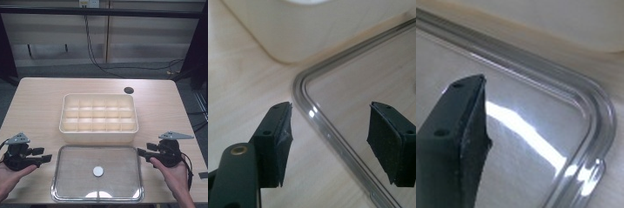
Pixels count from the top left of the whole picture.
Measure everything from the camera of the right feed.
As the crow flies, the surface at 446,110 to the surface at 574,82 is 12.4 centimetres.
Measured from the camera, the surface at 614,0 is 15.8 centimetres away.
Between the surface at 529,18 and the surface at 547,51, the distance is 2.2 centimetres.
Given the surface at 446,110 and the surface at 539,5, the farther one from the lens is the surface at 539,5.
The z-distance from the camera to the surface at 529,18 is 20.8 centimetres.
